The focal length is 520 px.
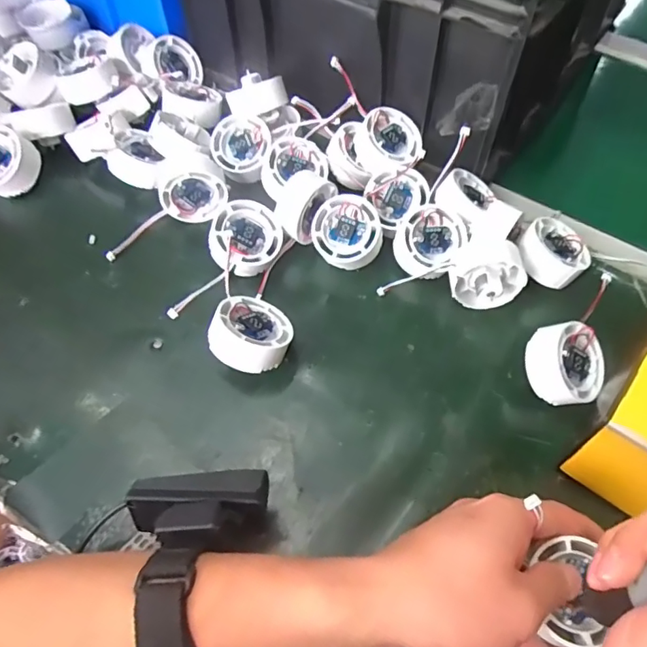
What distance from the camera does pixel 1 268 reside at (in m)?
0.441

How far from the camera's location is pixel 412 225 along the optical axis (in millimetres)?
411

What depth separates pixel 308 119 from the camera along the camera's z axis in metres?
0.512

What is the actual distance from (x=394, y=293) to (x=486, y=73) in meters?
0.211

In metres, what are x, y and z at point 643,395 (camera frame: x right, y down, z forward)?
(0.177, 0.040, 0.278)

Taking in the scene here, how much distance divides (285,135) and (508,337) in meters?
0.263

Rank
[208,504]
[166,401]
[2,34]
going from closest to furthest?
[208,504] < [166,401] < [2,34]

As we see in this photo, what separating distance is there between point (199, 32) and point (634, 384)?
1.689ft

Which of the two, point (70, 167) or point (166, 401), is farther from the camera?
point (70, 167)

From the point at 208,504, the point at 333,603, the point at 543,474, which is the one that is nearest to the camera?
the point at 333,603

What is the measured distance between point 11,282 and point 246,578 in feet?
1.126

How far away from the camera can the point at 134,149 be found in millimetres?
471

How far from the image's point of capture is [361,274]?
43.1cm

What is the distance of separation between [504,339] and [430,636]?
24.2 cm

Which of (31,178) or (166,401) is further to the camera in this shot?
(31,178)

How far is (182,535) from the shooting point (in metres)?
0.264

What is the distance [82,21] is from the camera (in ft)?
2.018

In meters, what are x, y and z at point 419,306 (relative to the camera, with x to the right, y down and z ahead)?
(0.077, -0.013, 0.413)

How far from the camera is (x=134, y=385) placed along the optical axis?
370 mm

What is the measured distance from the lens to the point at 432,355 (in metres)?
0.384

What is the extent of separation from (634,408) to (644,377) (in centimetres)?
1.9

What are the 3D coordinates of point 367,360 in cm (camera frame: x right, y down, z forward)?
(3.3, 2.7, 38.1)
